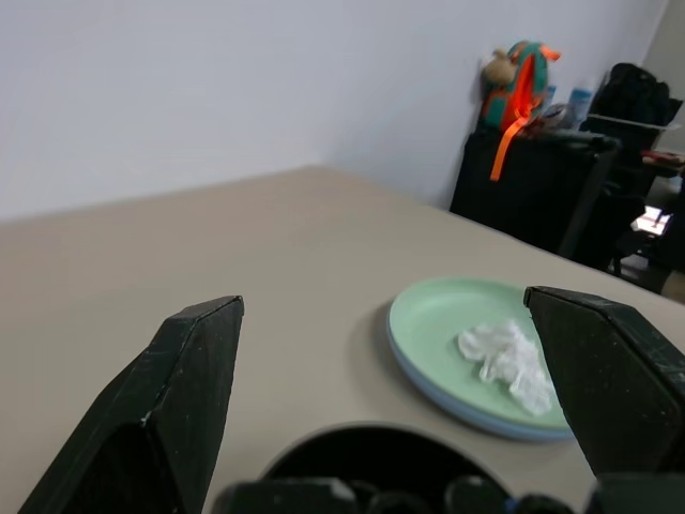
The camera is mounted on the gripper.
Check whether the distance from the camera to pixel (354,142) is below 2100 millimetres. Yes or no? yes
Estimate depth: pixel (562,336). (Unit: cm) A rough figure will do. 9 centimetres
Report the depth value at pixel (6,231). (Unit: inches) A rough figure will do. 17 inches
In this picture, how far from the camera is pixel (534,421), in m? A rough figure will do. 0.28 metres
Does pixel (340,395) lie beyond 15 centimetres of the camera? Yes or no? yes
